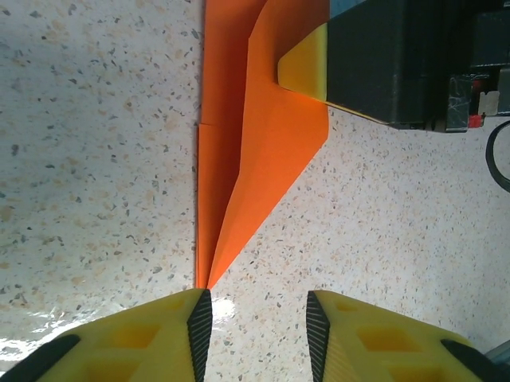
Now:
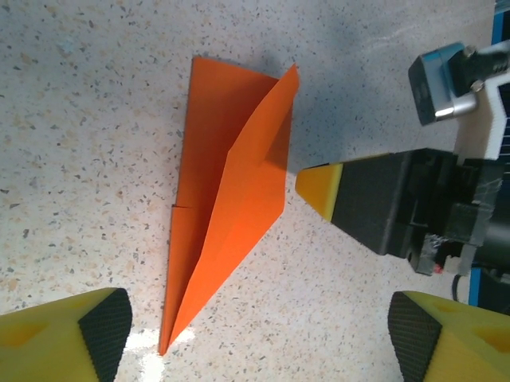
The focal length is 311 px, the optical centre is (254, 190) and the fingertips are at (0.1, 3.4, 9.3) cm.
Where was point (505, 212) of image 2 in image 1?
out of view
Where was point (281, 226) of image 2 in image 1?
[327, 156]
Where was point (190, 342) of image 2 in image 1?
[230, 291]
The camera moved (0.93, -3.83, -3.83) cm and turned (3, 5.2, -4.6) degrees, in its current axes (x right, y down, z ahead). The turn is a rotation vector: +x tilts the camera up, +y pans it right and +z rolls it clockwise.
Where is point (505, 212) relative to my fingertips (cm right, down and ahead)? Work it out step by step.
In image 1: out of view, so can't triangulate
Estimated depth ≈ 16.1 cm
Right of the camera ≈ 13.2 cm
Down from the camera ≈ 1.1 cm
From the fingertips = (right, down, depth) - fingertips = (13.2, 1.1, 16.1) - (0.1, 3.4, 9.3) = (13.1, -2.3, 6.8) cm
Between the fingers? no
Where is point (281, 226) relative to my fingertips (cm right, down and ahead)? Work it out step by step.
In image 1: (327, 156)
Lens distortion: small
With the camera's turn undone = (327, 156) rotated by (-3, -5.2, 4.6) degrees = (299, 178)
Shift in y = 178 - 226 = -48 px
Pixels from centre = 178 - 190 = -12 px
Depth = (focal length × move down - pixels from centre × move ahead) / shift = (311 × (-3.83) - (-12) × (-3.83)) / (-48) = (-1191.13 - 45.96) / (-48) = -1237.09 / (-48) = 25.8 cm
Right of the camera = (x - centre x) × depth / focal length = (281 - 254) × 25.8 / 311 = 2.2 cm
Down from the camera = (y - centre y) × depth / focal length = (226 - 190) × 25.8 / 311 = 3.0 cm
From the fingertips = (right, down, depth) - fingertips = (2.2, 3.0, 25.8) - (0.1, 3.4, 9.3) = (2.1, -0.4, 16.5) cm
Between the fingers? no
